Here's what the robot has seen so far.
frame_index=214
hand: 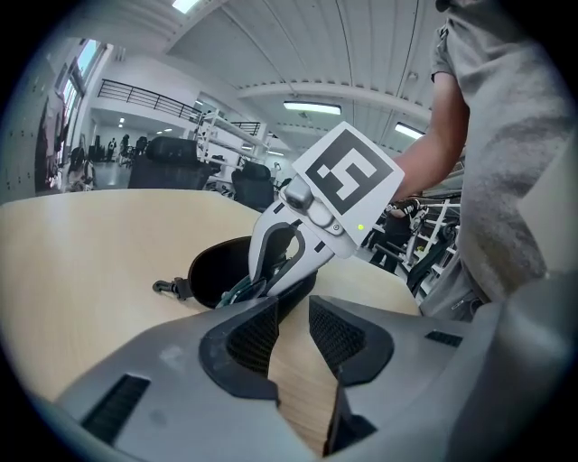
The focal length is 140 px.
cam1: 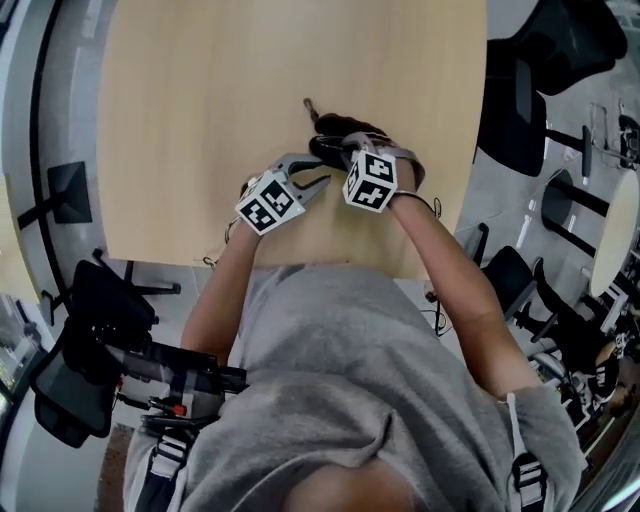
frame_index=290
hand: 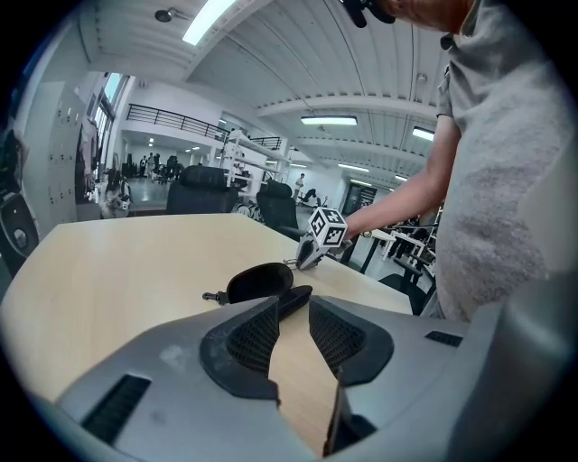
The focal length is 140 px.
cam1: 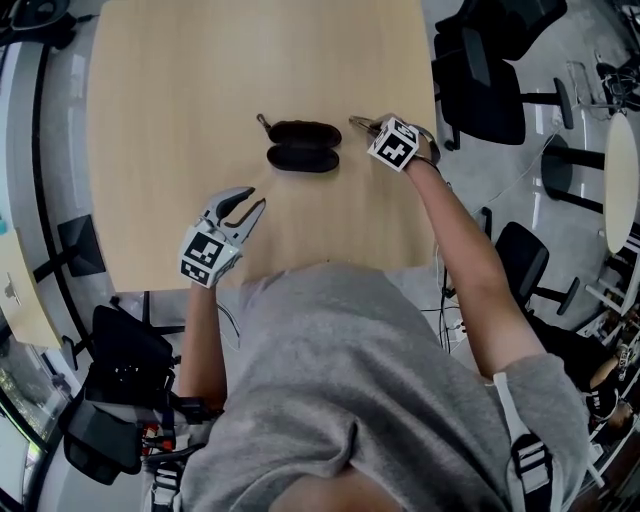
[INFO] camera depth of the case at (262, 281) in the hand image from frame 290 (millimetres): 285
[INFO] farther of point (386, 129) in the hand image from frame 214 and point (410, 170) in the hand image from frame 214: point (386, 129) in the hand image from frame 214
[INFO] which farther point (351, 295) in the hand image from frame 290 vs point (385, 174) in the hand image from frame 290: point (385, 174) in the hand image from frame 290
